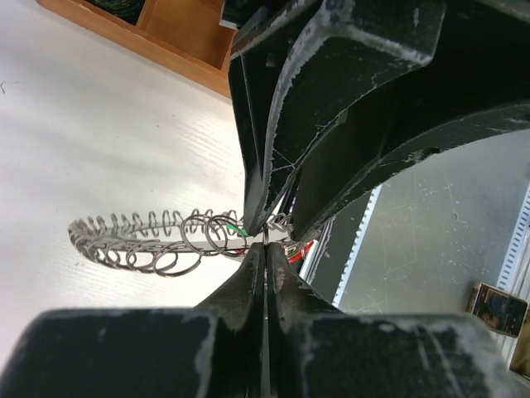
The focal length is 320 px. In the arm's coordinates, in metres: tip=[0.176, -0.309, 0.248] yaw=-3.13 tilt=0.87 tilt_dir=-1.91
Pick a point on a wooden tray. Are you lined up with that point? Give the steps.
Wooden tray: at (177, 33)
Where the gripper would land if lowered straight down: (188, 201)
Gap right in the picture ≈ -0.008 m
Gap up in the picture ≈ 0.180 m
Picture right, in the arm's axes = (cos(yaw), sin(yaw)) = (cos(-3.13), sin(-3.13)) = (-1.000, -0.012)
Picture up, in the arm's axes = (-sin(yaw), cos(yaw)) = (0.012, -1.000)
Move = gap right × picture right + gap up × picture up = -0.008 × (-1.000, -0.012) + 0.180 × (0.012, -1.000) = (0.010, -0.180) m
Target = tip + move = (0.176, -0.309) + (0.010, -0.180) = (0.186, -0.489) m
Length of the move = √(0.010² + (-0.180)²) = 0.180 m
Lined up (within 0.02 m)? 0.180 ≥ 0.02, so no
